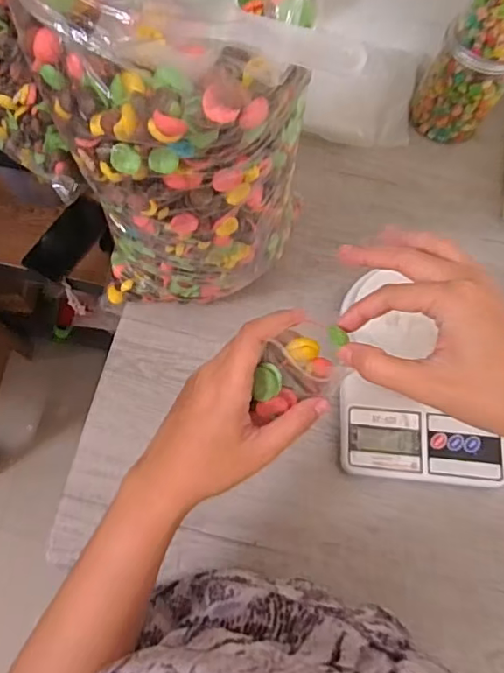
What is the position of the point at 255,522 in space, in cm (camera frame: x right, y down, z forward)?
(0.0, 16.7, 51.6)

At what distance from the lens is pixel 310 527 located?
1.692 ft

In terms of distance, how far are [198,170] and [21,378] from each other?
1.06 metres

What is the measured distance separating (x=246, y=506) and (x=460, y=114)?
19.85 inches

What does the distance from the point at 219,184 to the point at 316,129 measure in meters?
0.35

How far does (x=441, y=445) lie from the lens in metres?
0.55

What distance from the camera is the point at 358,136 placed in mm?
627

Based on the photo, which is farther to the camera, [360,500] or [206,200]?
[360,500]

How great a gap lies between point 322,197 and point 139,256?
274mm

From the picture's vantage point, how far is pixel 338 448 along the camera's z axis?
539 millimetres

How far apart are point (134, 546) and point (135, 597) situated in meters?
0.03

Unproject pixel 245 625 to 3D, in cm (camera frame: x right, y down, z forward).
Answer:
(-0.7, 17.5, 35.4)

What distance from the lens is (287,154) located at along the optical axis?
37.3 cm

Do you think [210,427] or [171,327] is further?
[171,327]

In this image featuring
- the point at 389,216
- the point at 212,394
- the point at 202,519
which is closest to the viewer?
the point at 212,394

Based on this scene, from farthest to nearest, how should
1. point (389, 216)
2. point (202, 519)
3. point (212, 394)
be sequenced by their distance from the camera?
point (389, 216)
point (202, 519)
point (212, 394)

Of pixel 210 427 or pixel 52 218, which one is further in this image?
pixel 52 218

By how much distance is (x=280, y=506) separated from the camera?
521 mm

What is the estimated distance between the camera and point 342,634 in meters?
0.31

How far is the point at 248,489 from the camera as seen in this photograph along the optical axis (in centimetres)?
52.3

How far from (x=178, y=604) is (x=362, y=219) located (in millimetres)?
450

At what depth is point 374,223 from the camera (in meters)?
0.64

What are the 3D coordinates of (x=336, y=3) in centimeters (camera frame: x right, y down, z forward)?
(10.5, -41.8, 64.2)
